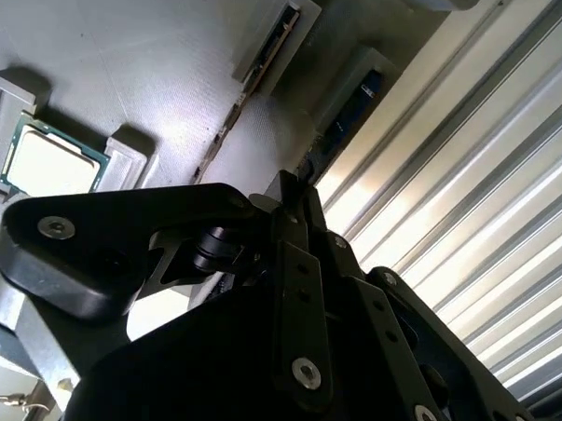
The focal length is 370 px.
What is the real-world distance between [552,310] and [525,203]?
0.287 ft

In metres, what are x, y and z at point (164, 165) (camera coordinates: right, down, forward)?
(-0.054, -0.021, 0.168)

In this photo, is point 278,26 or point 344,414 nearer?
point 344,414

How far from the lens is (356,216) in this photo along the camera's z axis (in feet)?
0.628

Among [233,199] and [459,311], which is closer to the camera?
[233,199]

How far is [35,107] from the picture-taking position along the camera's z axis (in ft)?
0.477

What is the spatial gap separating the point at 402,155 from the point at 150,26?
122 mm

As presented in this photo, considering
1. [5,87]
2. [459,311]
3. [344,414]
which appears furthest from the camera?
[459,311]

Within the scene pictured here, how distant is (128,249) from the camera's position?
0.252 ft

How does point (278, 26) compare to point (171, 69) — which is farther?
point (171, 69)

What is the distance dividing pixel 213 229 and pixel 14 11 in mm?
119

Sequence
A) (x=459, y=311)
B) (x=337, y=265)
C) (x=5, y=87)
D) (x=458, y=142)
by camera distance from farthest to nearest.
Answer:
(x=459, y=311) > (x=458, y=142) > (x=5, y=87) > (x=337, y=265)

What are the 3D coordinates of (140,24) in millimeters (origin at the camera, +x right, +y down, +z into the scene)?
(-54, -72, 140)

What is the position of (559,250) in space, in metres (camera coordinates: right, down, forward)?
(0.155, 0.022, 0.206)

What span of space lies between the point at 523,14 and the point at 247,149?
0.125m

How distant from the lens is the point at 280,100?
0.157m

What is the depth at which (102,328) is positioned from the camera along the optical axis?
70 millimetres

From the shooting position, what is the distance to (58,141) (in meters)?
0.150

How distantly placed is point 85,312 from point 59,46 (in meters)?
0.123

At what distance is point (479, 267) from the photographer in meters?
0.211

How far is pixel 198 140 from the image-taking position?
0.163 meters

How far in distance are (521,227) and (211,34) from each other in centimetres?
18.3

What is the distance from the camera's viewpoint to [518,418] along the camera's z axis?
0.261 feet
